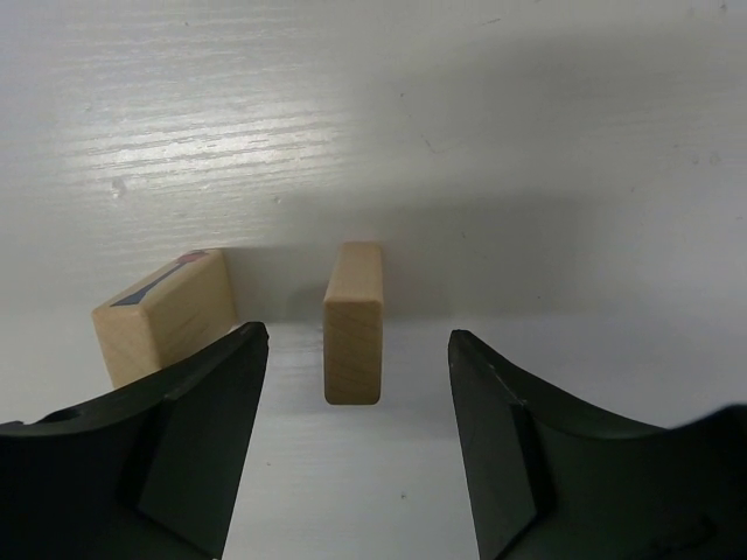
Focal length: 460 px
Question: How much distance separates the camera from the narrow tan block?
Answer: Around 112 millimeters

Question: Determine the physical width of the narrow tan block.
Answer: Around 14 millimeters

Question: depth of the table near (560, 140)
Answer: Around 154 millimeters

